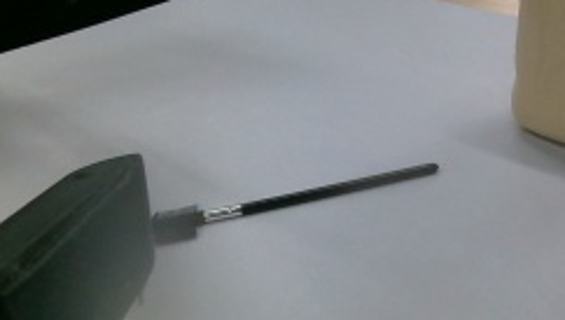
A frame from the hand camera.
What distance is pixel [437, 148] from the camera at? Answer in cm. Number only. 30.7
What distance is pixel [493, 293] from the camera at? Answer in cm. Number only. 21.3
What distance is pixel [220, 71] from the camera at? Answer in cm. Number only. 45.1
What distance is pixel [10, 71] from the camera at? Answer in cm. Number only. 52.0
What distance is pixel [360, 286] from the camera at? Answer in cm. Number only. 23.1
What distance is pixel [171, 246] from the camera at? Answer in cm. Number only. 27.5
Estimate the distance between the camera and pixel [110, 10]. Answer in cm. Number only. 95.5
Judging from the image, how far is pixel [220, 71] from pixel [110, 10]? Answer in cm. Number only. 59.7
